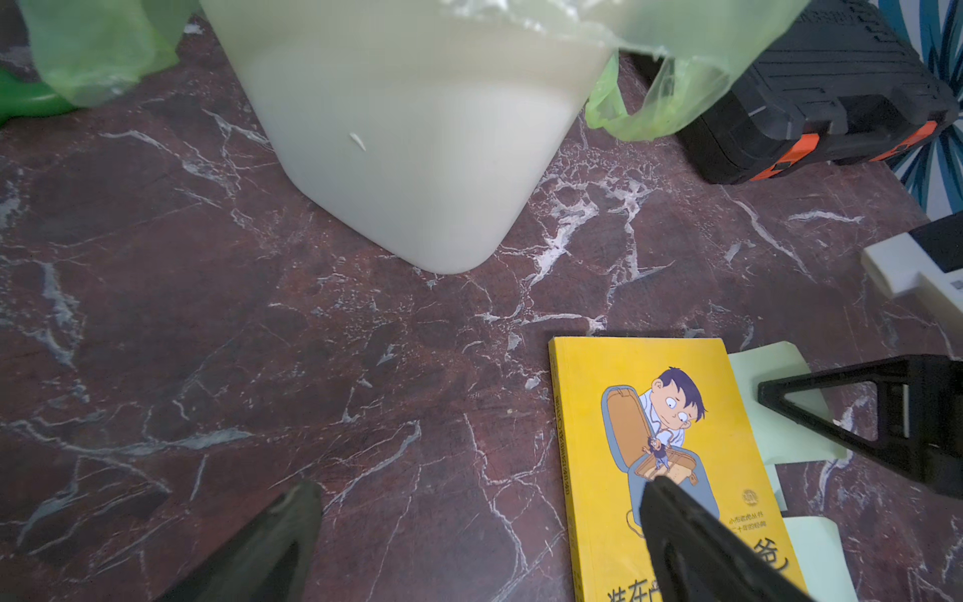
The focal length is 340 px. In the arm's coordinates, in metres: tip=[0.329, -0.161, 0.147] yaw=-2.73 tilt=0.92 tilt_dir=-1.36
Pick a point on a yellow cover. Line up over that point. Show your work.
Yellow cover: pixel (627, 415)
Spot straight below the gripper: (428, 475)
Error right in the image ≈ 0.137 m
Error up in the image ≈ 0.035 m
Image right, in the arm's axes = (cos(yaw), sin(yaw)) = (cos(-2.73), sin(-2.73)) = (-0.916, -0.400)
Image up, in the arm's axes = (-sin(yaw), cos(yaw)) = (0.400, -0.916)
Move = error right × image right + error up × image up = 0.137 × (-0.916, -0.400) + 0.035 × (0.400, -0.916) = (-0.111, -0.087) m
New position = tip + move = (0.329, -0.161) + (-0.111, -0.087) = (0.218, -0.248) m
Length of the move = √((-0.111)² + (-0.087)²) = 0.141 m
Lined up before moving (within 0.02 m)? 0.141 ≥ 0.02, so no
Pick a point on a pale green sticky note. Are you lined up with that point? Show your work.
Pale green sticky note: pixel (814, 532)
Spot straight below the gripper: (428, 475)
Error right in the image ≈ 0.279 m
Error up in the image ≈ -0.038 m
Image right, in the arm's axes = (cos(yaw), sin(yaw)) = (cos(-2.73), sin(-2.73)) = (-0.916, -0.400)
Image up, in the arm's axes = (-sin(yaw), cos(yaw)) = (0.400, -0.916)
Move = error right × image right + error up × image up = 0.279 × (-0.916, -0.400) + (-0.038) × (0.400, -0.916) = (-0.271, -0.077) m
New position = tip + move = (0.329, -0.161) + (-0.271, -0.077) = (0.058, -0.238) m
Length of the move = √((-0.271)² + (-0.077)²) = 0.282 m
Lined up (within 0.02 m)? 0.282 ≥ 0.02, so no
